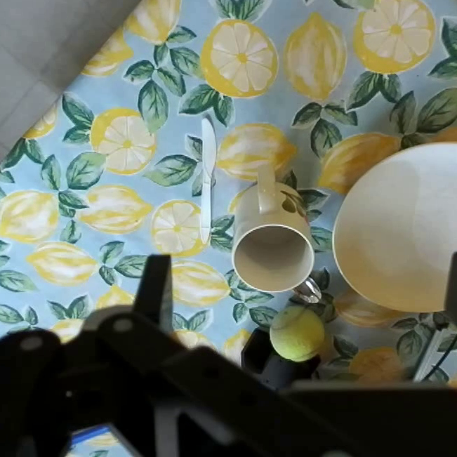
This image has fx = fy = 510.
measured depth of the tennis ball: 61 centimetres
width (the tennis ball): 6 centimetres
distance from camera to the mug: 58 centimetres
